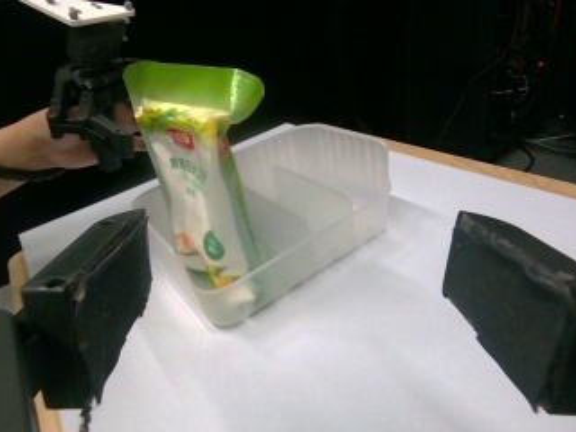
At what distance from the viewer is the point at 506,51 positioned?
5.426ft

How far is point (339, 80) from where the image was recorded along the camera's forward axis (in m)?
1.631

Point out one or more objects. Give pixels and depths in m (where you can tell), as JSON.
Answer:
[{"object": "divider", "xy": [310, 202], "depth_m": 0.422}, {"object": "container", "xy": [328, 180]}]

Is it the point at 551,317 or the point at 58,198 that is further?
the point at 58,198

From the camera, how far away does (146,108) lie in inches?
12.64

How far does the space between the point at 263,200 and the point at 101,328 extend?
0.324 metres

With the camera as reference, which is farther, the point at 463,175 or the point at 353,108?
the point at 353,108

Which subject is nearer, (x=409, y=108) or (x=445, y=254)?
(x=445, y=254)

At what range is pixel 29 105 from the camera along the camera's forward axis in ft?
3.427

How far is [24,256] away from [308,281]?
0.396 m

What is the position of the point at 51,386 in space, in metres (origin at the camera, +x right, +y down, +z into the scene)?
(-0.041, 0.030, 0.065)

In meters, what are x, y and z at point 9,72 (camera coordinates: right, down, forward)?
(-0.752, -0.388, 0.996)

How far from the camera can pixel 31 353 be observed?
59mm

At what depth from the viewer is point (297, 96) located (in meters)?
1.570

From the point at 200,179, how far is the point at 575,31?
2046 millimetres

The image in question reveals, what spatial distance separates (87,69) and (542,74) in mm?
2014

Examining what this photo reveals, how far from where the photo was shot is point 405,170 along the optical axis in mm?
533

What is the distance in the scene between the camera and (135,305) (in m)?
0.085
